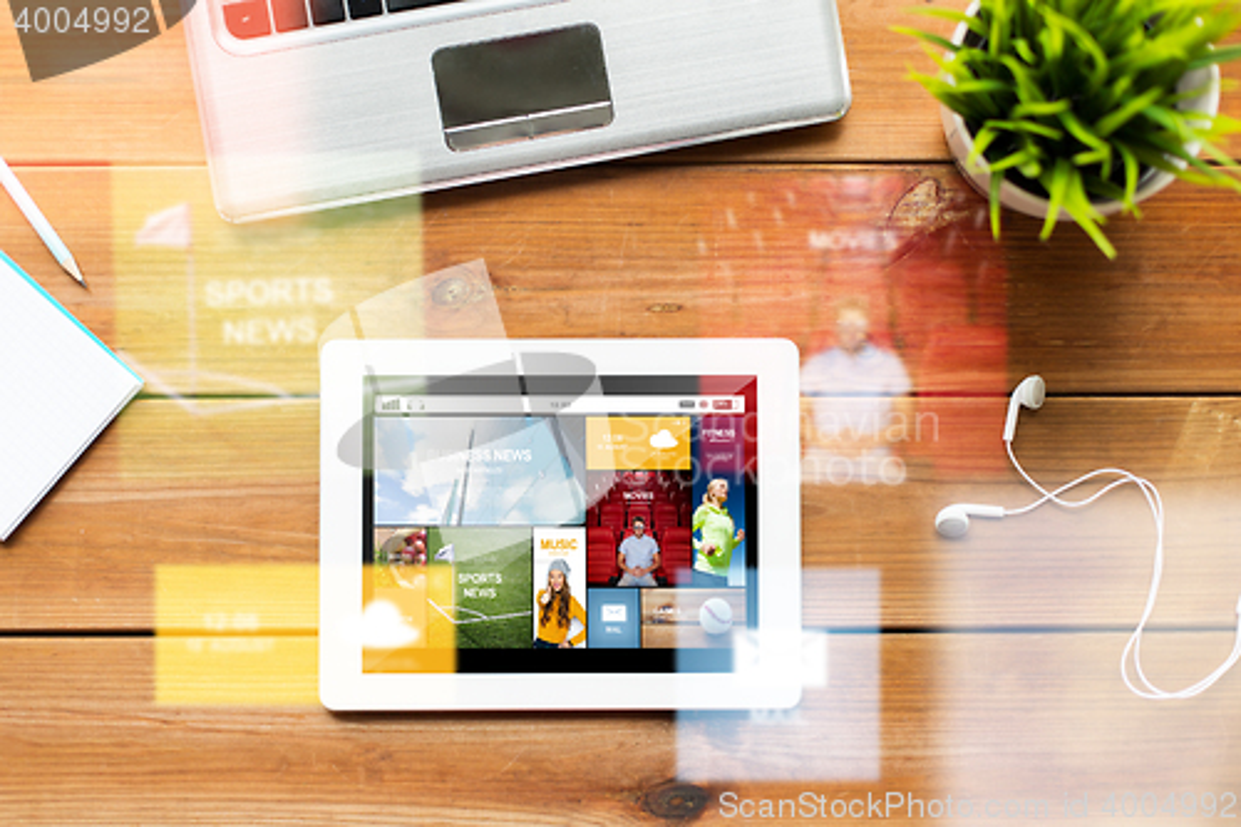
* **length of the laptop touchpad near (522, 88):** 8.3 centimeters
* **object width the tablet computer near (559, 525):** 24.4 centimeters
